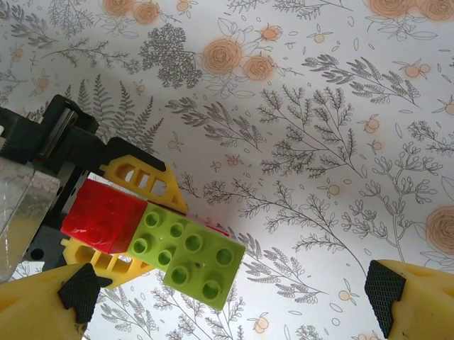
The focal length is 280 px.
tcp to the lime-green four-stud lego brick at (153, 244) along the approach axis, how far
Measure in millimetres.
50 mm.

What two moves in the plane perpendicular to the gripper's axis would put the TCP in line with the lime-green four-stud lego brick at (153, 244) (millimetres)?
Left 42 mm; down 29 mm.

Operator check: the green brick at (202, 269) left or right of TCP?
Left.

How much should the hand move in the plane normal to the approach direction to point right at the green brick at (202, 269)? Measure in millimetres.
Left 14 mm; down 29 mm.

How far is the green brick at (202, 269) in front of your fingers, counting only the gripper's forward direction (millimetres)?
32 mm.

